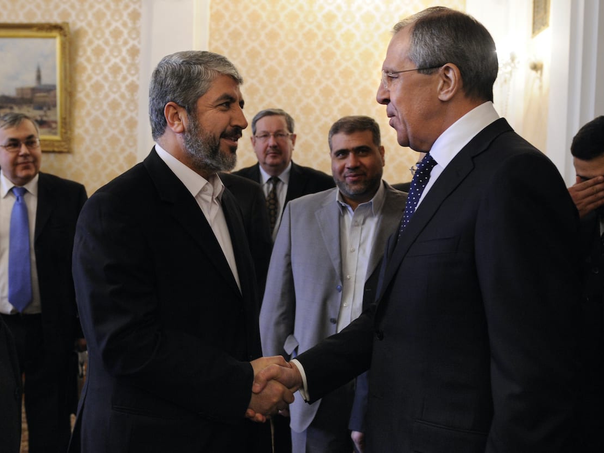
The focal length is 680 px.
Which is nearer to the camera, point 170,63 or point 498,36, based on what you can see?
point 170,63

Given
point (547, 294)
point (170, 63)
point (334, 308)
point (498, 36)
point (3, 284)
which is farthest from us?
point (498, 36)

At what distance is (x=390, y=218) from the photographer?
3.15 meters

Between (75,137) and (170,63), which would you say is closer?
(170,63)

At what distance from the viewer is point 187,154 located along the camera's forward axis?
2202 millimetres

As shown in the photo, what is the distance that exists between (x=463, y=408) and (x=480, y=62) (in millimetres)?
865

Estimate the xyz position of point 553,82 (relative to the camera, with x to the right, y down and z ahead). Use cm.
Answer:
(157, -90, 425)

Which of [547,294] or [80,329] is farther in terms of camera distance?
[80,329]

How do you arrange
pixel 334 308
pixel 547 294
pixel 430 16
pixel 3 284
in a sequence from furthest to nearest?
pixel 3 284
pixel 334 308
pixel 430 16
pixel 547 294

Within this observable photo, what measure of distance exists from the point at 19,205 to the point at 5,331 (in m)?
2.13

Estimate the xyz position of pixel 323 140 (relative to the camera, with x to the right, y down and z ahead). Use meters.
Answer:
(0.22, -0.91, 7.20)

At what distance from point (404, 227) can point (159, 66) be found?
3.29 feet

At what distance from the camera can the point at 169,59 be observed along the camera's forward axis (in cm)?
222

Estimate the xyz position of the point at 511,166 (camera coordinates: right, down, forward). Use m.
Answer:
(0.47, -0.14, 1.53)

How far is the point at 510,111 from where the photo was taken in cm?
632

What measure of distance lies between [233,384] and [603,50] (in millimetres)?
2946

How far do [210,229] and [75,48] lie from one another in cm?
588

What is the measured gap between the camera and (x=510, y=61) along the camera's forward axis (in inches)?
242

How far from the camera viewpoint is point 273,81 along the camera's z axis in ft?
23.6

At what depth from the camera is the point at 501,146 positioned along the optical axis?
5.37 ft

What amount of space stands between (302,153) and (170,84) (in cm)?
501

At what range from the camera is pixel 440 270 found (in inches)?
62.7

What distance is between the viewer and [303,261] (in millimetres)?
3127
